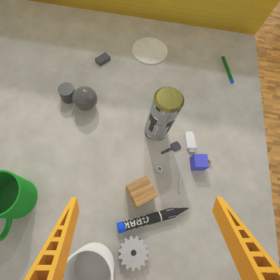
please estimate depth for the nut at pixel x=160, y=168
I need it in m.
~0.433 metres

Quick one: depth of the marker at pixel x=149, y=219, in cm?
~37.8 centimetres

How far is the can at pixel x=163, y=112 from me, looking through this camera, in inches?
~13.7 inches

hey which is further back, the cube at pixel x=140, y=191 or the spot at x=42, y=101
the spot at x=42, y=101

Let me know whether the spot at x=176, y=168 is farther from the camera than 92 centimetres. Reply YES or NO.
NO

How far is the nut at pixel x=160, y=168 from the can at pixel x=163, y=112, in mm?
~137 millimetres

